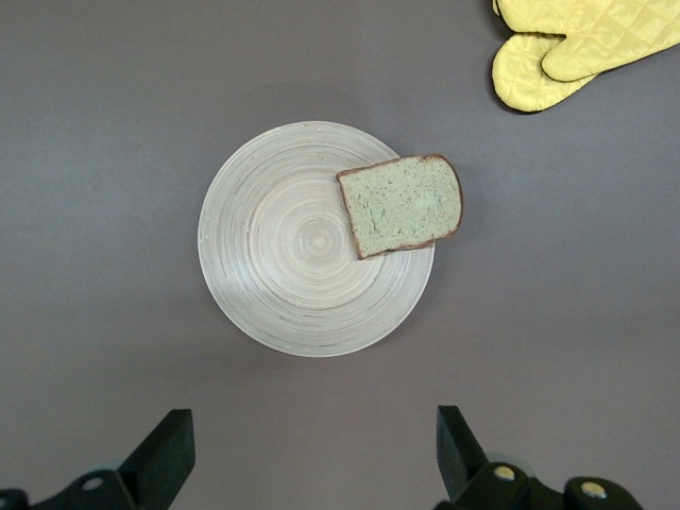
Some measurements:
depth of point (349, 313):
0.548 m.
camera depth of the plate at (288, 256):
0.556 m.
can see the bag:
No.
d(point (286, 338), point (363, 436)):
0.186 m.
